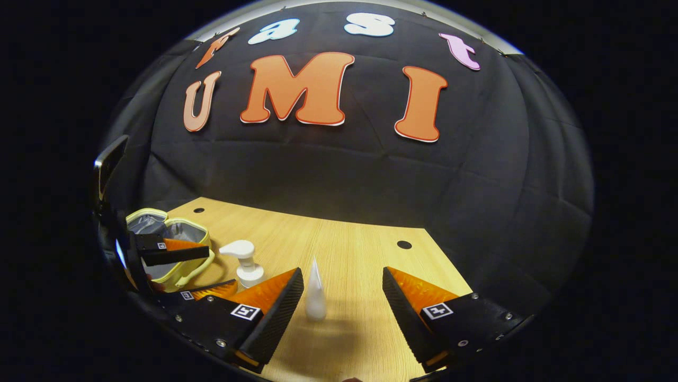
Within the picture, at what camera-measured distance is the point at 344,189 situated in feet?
1.84

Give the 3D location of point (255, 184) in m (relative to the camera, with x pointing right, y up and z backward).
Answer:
(-0.321, 0.049, -0.580)

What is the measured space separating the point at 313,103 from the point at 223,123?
0.35m

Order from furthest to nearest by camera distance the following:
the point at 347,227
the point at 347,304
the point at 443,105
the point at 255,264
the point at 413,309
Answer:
the point at 347,227 → the point at 443,105 → the point at 347,304 → the point at 255,264 → the point at 413,309

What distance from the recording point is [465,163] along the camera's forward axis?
18.65 inches

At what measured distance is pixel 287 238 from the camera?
0.50 metres

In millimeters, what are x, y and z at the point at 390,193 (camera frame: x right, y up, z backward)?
(165, 12, -557)

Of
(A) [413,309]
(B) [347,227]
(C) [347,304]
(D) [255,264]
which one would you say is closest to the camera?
(A) [413,309]

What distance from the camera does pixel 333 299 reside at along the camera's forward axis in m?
0.29

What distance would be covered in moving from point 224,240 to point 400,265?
0.53 m

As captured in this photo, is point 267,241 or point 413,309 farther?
point 267,241

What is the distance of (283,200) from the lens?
1.984ft

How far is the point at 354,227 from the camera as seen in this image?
60.4cm

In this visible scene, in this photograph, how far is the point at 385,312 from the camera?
0.866ft

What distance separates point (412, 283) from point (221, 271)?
41.8cm

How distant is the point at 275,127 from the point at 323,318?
0.58m

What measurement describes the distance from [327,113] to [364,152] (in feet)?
0.56

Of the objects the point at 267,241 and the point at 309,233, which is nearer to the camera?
the point at 267,241

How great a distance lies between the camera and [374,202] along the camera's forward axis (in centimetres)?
58.1

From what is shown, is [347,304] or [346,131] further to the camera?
[346,131]

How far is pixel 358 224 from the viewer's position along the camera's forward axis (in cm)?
63.3

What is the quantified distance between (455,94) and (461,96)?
0.03 metres

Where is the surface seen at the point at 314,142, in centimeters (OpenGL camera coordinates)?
(-7.8, 18.4, -48.7)
